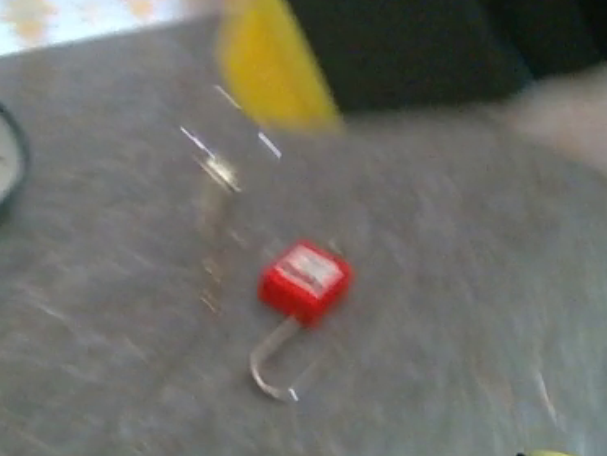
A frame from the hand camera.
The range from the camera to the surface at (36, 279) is 36.1 cm.
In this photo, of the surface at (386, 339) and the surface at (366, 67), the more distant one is the surface at (386, 339).
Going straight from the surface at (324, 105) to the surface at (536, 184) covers 49.4 cm.
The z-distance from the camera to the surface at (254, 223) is 45.0 cm.
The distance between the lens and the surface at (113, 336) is 33.8 cm.
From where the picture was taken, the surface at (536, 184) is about 57.9 cm away.
